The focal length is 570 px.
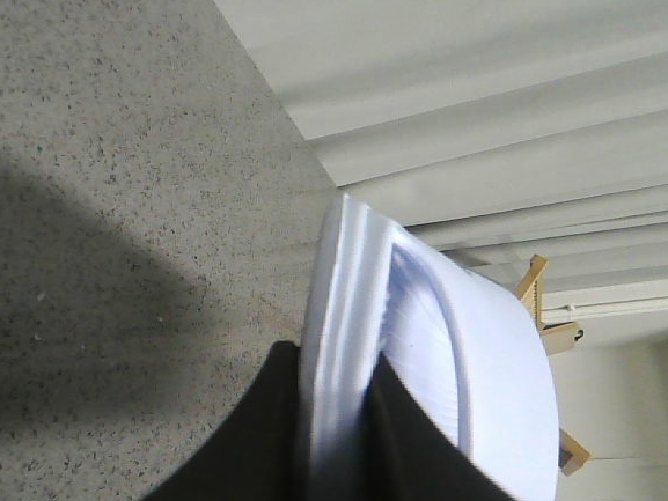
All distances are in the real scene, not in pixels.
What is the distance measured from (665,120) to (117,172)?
67.7 cm

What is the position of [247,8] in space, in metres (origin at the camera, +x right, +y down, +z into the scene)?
(-0.074, -0.207, 0.481)

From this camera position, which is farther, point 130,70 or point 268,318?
point 268,318

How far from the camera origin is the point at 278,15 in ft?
1.606

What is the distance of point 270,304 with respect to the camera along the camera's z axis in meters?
0.507

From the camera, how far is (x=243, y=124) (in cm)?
50.2

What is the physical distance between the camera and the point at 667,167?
82.9 centimetres

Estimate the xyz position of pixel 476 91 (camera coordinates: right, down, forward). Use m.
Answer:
(0.149, -0.166, 0.594)

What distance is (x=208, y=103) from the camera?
43.9 centimetres

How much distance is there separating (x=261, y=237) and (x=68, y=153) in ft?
0.775

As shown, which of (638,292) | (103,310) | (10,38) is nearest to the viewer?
(10,38)

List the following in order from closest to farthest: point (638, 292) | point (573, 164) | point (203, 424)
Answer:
point (203, 424) < point (573, 164) < point (638, 292)

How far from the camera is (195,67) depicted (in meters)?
0.425

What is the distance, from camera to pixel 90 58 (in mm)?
308

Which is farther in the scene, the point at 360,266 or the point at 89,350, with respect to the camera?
the point at 89,350

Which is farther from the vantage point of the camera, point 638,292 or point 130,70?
point 638,292

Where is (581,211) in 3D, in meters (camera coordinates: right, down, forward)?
(0.422, -0.068, 0.982)

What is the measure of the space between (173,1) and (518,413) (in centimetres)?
36.9

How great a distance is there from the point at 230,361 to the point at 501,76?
38.9 centimetres

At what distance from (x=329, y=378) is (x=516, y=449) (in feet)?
0.307

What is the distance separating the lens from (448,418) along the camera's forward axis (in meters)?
0.169

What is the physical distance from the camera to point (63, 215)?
0.896 feet

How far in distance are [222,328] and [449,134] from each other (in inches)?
15.96
